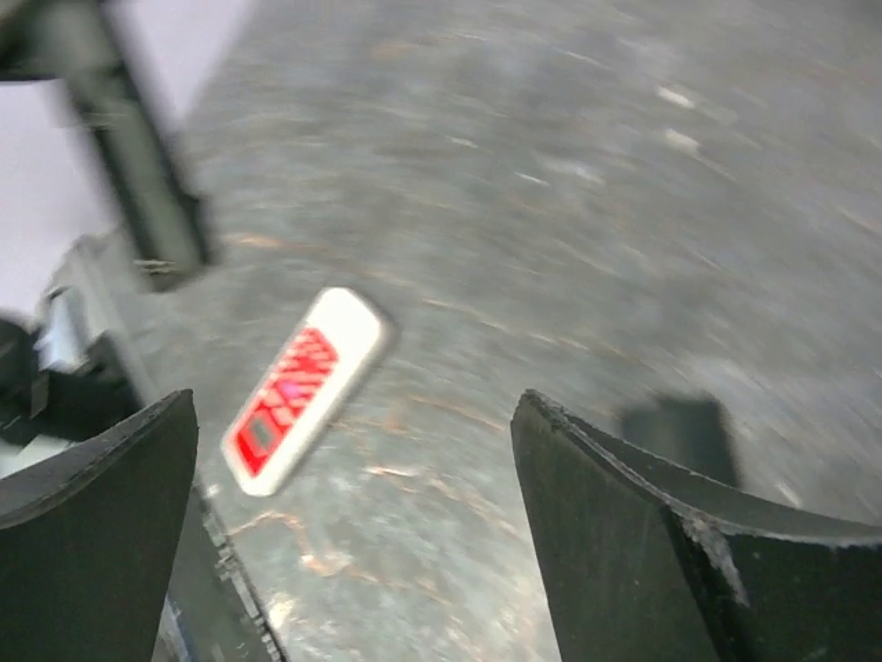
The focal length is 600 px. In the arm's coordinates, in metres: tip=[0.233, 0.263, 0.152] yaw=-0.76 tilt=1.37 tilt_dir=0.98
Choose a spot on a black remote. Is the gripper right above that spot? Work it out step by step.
Black remote: at (681, 439)
Where the gripper would land: (574, 483)
Error right in the picture ≈ 0.046 m
Error up in the picture ≈ 0.012 m
Picture right, in the arm's axes = (cos(yaw), sin(yaw)) = (cos(-0.76), sin(-0.76)) = (0.725, -0.689)
Picture up, in the arm's axes = (-sin(yaw), cos(yaw)) = (0.689, 0.725)
Move = error right × picture right + error up × picture up = 0.046 × (0.725, -0.689) + 0.012 × (0.689, 0.725) = (0.042, -0.023) m
Target = tip + move = (0.233, 0.263) + (0.042, -0.023) = (0.275, 0.240) m
Length of the move = √(0.042² + (-0.023)²) = 0.048 m
Lined up (within 0.02 m)? 0.048 ≥ 0.02, so no
